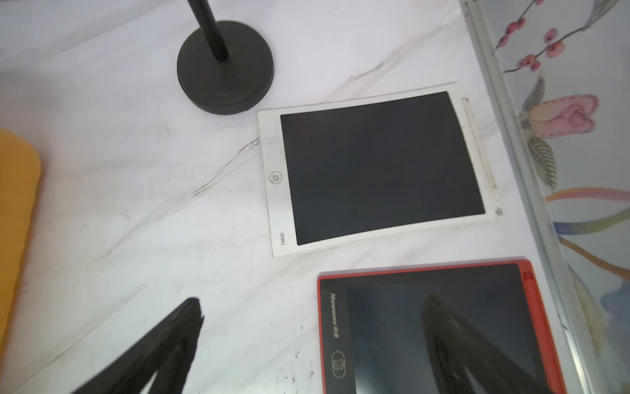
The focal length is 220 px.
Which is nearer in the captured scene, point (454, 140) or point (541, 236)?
point (454, 140)

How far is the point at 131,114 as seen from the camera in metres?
0.25

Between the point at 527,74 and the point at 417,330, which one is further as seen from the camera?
the point at 527,74

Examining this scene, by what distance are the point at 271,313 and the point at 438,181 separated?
0.735ft

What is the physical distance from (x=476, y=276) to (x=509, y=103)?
0.26 metres

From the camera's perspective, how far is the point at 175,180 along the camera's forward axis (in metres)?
0.24

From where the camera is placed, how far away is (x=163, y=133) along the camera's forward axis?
0.25m

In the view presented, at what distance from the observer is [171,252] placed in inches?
8.80

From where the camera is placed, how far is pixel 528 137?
12.40 inches

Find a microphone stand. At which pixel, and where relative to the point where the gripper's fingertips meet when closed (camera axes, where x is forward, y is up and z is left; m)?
(224, 68), offset (0.160, 0.181, 0.097)

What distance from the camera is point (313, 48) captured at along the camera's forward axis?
284 millimetres

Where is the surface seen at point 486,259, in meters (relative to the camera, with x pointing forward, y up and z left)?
(0.236, -0.071, -0.191)

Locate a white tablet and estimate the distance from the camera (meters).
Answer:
(375, 167), 0.252 meters

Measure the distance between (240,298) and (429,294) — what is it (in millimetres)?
191

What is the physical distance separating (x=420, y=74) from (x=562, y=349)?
1.026ft

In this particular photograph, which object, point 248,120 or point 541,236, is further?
point 541,236

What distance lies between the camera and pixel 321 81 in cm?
27.4

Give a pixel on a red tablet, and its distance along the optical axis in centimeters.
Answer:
[436, 324], 8.7 centimeters

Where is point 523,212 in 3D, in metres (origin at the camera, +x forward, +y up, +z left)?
(0.248, -0.024, -0.244)

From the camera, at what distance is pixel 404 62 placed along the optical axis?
285 millimetres
